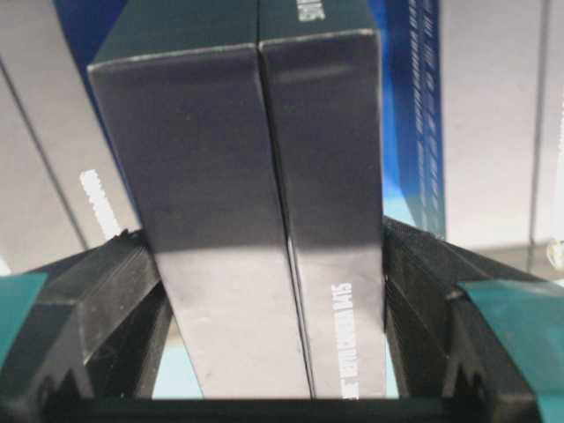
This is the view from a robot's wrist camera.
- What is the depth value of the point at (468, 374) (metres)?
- about 0.094 metres
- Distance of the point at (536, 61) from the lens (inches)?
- about 6.2 inches
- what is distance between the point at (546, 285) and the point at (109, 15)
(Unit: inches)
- about 6.7 inches
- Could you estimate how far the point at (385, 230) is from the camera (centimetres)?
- about 14.3 centimetres
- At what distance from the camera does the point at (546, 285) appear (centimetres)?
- about 10.0 centimetres
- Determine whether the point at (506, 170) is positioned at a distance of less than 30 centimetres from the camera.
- yes
